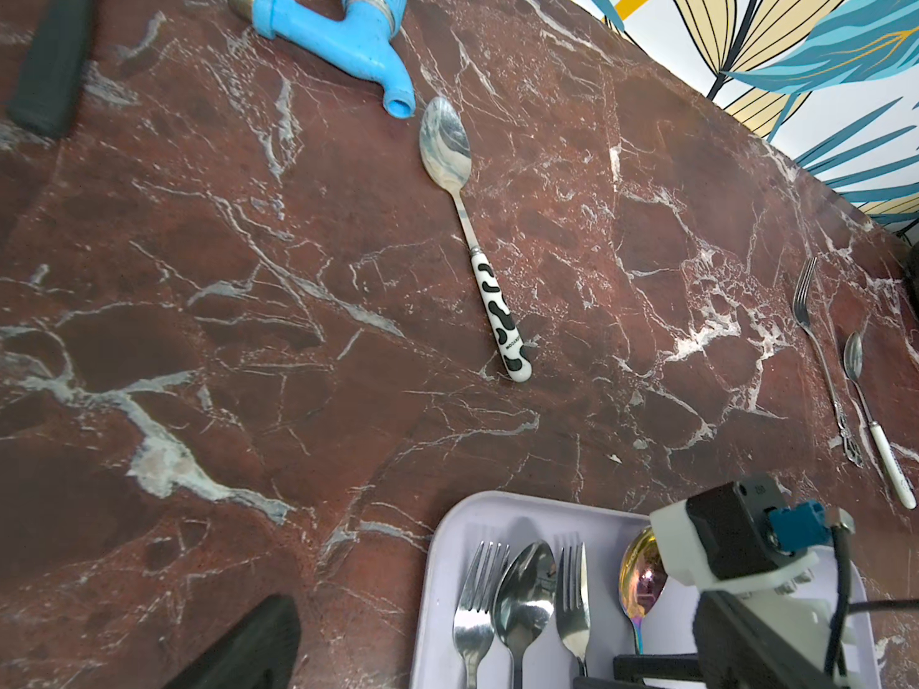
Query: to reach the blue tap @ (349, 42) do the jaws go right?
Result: no
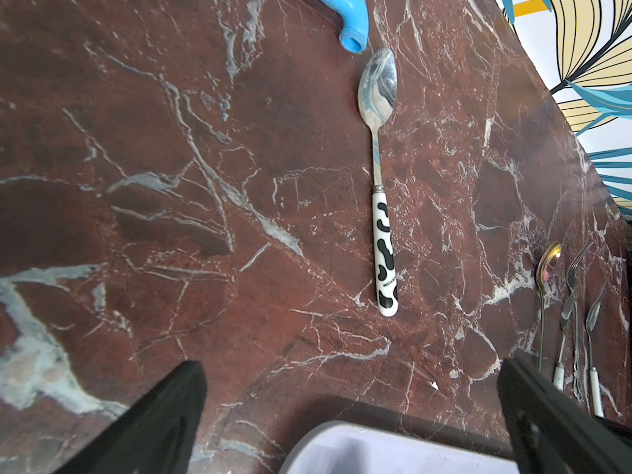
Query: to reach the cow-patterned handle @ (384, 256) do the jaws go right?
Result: yes
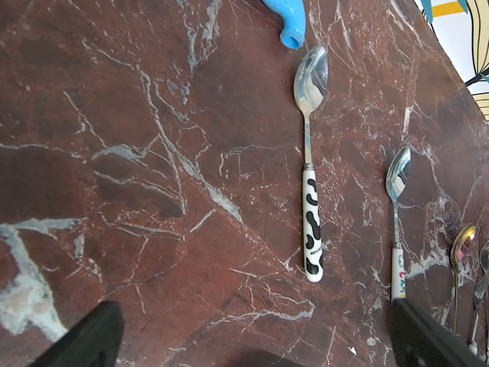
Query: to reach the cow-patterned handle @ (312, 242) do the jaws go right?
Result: yes
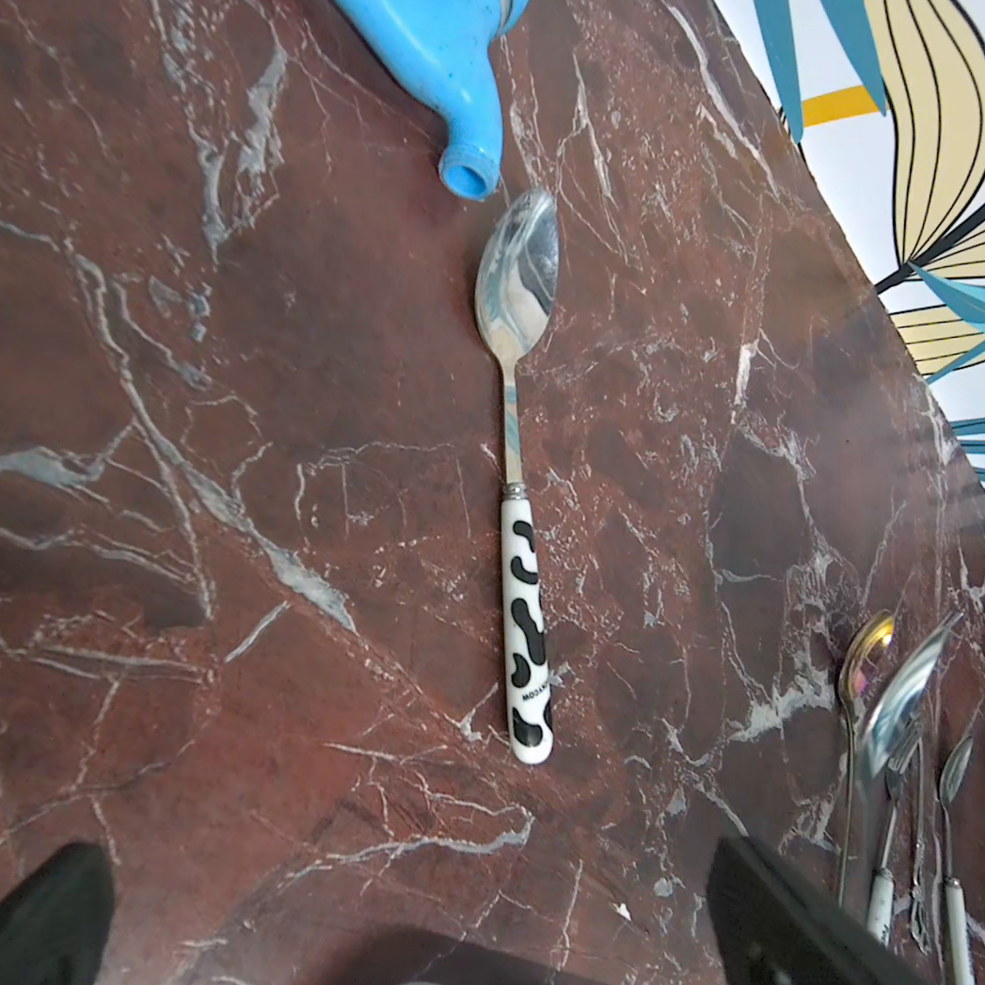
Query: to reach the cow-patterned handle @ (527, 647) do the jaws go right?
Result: yes
